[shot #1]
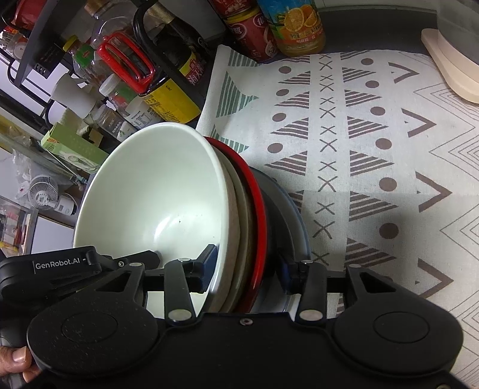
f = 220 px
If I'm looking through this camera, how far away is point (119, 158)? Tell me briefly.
Around 5.8 inches.
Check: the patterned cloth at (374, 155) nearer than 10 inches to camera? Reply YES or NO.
YES.
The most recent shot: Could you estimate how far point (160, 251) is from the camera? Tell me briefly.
6.9 inches.
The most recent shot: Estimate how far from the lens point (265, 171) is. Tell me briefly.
The camera is 9.7 inches from point (265, 171).
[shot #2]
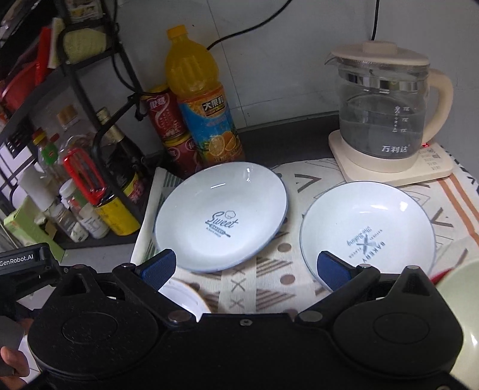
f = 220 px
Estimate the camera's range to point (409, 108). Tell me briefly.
8.4 inches from the camera.
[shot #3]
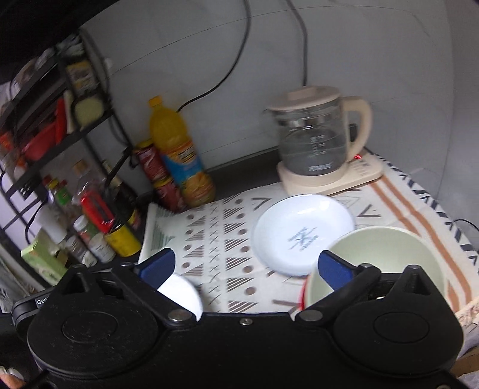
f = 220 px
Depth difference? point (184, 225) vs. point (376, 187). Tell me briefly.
3.9 inches, approximately.
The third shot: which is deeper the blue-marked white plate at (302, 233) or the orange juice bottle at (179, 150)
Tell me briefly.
The orange juice bottle, I'd say.
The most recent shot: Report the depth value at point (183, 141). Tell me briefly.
18.3 inches or so.
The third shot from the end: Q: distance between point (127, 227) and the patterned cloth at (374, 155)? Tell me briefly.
I get 9.6 inches.
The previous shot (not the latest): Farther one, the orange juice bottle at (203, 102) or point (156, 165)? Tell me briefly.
I think point (156, 165).
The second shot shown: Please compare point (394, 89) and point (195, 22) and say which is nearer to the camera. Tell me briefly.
Going with point (394, 89).
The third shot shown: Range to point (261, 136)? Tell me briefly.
22.5 inches or so.
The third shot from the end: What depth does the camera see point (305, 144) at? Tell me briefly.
The camera is 9.3 inches from point (305, 144).
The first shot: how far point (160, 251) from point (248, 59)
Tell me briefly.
Around 11.9 inches.
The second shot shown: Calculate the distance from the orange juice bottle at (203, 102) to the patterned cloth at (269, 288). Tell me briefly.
Straight line: 11.1 inches.
